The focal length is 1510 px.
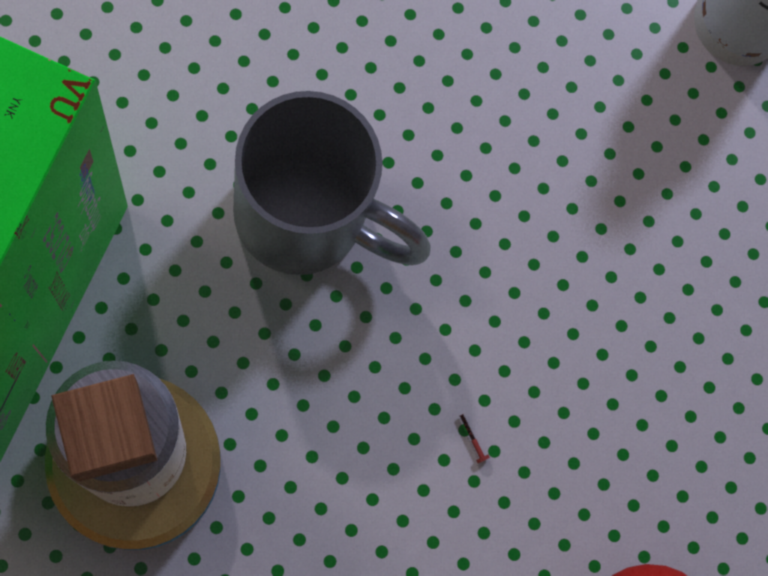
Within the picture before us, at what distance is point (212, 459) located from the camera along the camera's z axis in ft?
2.429

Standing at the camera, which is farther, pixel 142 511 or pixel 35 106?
pixel 142 511

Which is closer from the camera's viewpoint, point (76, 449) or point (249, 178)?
point (76, 449)

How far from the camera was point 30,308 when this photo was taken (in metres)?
0.665

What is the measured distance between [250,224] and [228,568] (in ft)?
0.575

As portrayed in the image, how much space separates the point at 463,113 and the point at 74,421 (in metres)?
0.331

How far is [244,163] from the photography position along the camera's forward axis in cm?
75.3

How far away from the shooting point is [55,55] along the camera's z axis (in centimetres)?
80.6

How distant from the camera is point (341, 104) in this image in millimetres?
714

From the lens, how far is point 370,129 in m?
0.713

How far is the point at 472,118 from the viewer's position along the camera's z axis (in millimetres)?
823

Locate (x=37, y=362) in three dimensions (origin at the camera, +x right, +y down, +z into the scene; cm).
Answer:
(-16.9, 3.6, 74.1)

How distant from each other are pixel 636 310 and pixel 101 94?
0.308 m

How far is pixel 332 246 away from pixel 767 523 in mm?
276

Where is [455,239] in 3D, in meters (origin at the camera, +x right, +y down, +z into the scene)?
(0.038, -0.026, 0.810)

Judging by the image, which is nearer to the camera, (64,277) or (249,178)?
(64,277)

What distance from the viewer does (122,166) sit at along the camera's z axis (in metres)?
0.798
